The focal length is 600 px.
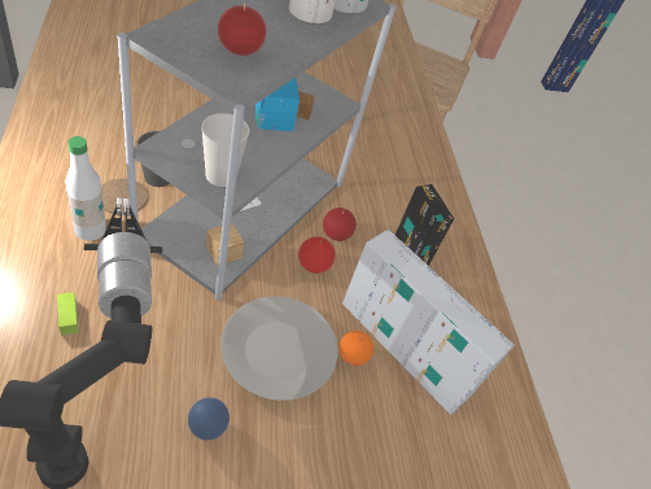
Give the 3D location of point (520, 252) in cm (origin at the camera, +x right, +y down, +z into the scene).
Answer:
(89.3, 3.5, 273.7)

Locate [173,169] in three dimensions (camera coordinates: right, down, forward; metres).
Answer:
(-0.261, -0.129, 1.022)

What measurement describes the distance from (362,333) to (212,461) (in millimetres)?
341

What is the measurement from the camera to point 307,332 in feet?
3.74

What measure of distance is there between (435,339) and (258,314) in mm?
334

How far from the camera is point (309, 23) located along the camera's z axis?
38.76 inches

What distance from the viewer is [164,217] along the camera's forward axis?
48.76 inches

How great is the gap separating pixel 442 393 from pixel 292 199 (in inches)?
21.17

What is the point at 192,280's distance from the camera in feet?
3.84

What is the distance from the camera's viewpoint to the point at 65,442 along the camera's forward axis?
32.07 inches

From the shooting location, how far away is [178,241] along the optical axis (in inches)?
47.46

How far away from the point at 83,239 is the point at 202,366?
0.36 m

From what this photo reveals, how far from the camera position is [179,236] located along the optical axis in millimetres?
1214

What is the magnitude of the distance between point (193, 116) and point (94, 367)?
0.54 meters

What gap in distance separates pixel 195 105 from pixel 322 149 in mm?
340

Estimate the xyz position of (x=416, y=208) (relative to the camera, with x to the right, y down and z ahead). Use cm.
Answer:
(19.1, -7.6, 124.6)

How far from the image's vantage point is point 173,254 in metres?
1.18

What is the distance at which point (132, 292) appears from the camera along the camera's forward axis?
0.86 m
